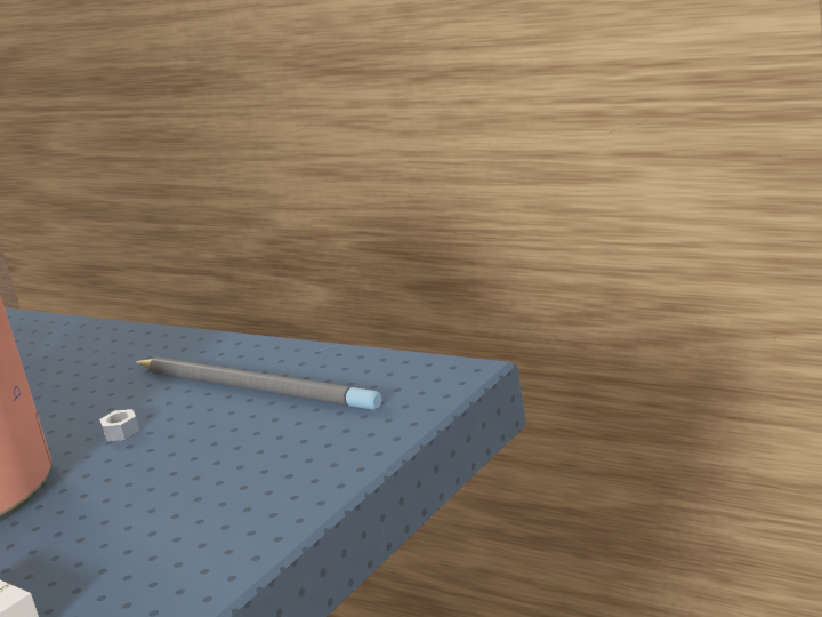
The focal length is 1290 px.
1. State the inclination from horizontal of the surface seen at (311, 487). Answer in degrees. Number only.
0
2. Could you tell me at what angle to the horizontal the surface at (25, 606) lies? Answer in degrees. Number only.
90
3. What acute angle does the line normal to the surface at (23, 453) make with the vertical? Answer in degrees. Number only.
90
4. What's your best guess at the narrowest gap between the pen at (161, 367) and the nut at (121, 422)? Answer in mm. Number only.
36
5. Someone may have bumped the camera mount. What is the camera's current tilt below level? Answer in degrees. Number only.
21
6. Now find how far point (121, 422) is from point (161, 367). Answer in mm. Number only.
53
